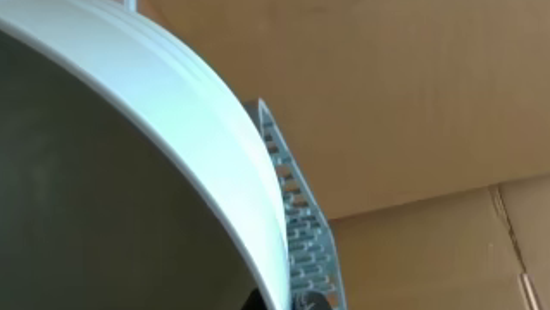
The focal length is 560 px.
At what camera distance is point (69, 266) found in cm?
15.4

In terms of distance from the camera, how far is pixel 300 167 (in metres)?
1.07

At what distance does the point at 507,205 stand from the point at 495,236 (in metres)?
0.08

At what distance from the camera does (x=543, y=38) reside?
0.81 meters

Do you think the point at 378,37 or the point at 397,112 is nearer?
the point at 378,37

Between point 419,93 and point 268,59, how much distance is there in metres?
0.27

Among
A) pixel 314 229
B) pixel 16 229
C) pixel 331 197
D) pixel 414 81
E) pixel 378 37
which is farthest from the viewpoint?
pixel 331 197

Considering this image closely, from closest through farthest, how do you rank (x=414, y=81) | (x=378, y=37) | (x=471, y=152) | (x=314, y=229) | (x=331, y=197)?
(x=378, y=37), (x=414, y=81), (x=314, y=229), (x=471, y=152), (x=331, y=197)

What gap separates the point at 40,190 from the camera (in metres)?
0.15

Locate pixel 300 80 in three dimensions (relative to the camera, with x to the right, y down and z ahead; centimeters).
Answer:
(3.9, -11.4, 84.1)

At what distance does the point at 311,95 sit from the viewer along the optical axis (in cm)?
87.7

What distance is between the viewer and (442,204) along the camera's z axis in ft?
4.14

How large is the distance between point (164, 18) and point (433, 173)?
0.67 m

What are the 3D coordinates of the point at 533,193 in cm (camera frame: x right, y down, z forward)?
(57.1, 8.5, 122.8)

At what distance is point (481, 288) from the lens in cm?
116.1

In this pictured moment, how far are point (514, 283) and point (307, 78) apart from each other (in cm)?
66.1

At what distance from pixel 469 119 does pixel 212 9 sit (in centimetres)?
52.4

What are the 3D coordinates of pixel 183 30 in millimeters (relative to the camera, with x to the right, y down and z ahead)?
(-119, -164, 728)

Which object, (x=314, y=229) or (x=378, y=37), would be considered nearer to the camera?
(x=378, y=37)

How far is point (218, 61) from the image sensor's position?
788mm

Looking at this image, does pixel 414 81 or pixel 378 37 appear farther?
pixel 414 81

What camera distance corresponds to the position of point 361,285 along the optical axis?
121.4 cm

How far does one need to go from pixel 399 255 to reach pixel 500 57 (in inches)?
21.16
